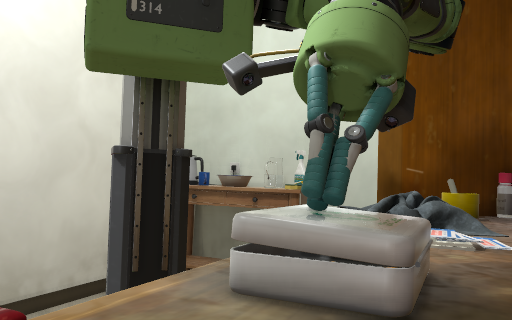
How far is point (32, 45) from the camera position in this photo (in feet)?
8.57

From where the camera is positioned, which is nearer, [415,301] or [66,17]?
[415,301]

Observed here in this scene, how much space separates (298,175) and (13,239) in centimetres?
177.8

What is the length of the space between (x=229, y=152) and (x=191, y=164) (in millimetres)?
359

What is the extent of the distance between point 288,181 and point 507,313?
3.12 metres

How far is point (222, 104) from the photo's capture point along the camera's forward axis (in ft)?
11.83

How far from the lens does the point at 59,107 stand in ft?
9.16

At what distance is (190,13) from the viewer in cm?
74.3

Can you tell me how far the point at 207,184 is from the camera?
320.1cm

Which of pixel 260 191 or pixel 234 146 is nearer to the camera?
pixel 260 191

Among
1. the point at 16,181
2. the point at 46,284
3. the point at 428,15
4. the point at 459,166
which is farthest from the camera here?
the point at 46,284

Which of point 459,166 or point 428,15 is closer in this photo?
point 428,15

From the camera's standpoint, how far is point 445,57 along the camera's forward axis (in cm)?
98.5

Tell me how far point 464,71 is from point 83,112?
8.362 feet

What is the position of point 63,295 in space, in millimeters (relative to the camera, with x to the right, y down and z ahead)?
(-1201, 845, 2829)

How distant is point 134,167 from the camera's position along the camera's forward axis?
885mm

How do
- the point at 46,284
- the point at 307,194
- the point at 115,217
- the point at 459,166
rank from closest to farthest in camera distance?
the point at 307,194 < the point at 115,217 < the point at 459,166 < the point at 46,284

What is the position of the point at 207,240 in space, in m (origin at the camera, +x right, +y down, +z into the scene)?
(-0.385, 0.639, 3.599)

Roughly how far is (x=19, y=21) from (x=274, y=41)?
1.73m

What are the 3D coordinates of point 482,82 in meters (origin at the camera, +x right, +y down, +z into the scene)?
(0.476, -0.163, 0.952)

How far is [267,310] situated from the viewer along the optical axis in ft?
0.70

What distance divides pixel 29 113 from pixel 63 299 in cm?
116.4

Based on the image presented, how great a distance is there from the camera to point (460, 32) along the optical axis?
38.39 inches
